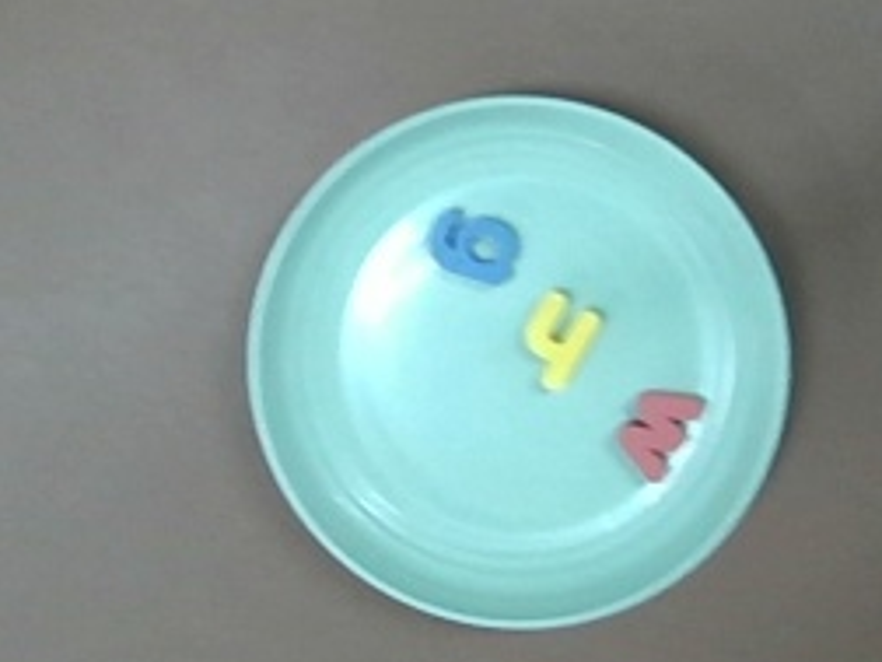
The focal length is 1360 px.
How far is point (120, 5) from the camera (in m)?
0.52
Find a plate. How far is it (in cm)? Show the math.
Position in the image: (519, 316)
Endpoints: (250, 360), (789, 360)
Apparent size = 789 − 250 = 539 px
Physical size ≈ 20.0 cm
Distance from the camera = focal length × physical size ÷ apparent size = 1360 × 20.0 ÷ 539 = 50.5 cm
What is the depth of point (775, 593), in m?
0.53
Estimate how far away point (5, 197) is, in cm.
53.4
